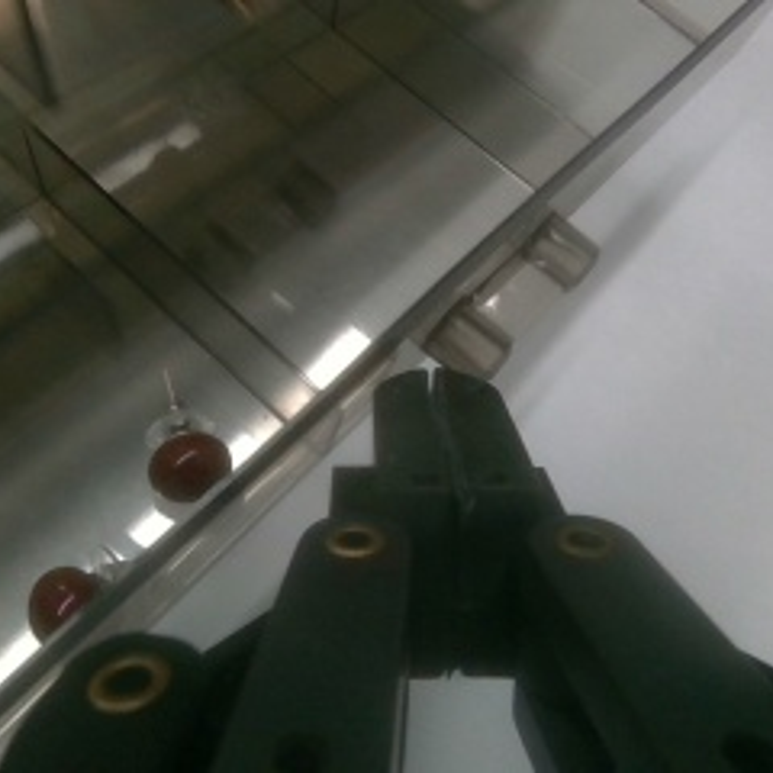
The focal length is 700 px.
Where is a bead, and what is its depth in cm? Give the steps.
Pixel: (191, 458)
Edges: (161, 492), (215, 438)
Size in the image = √((215 − 161)² + (492 − 438)²) = 76 px
Real size ≈ 1.4 cm
Distance = focal length × real size ÷ size in the image = 700 × 1.4 ÷ 76 = 12.9 cm
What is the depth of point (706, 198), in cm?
20.2
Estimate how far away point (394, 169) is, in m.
0.183
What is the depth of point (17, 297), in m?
0.142
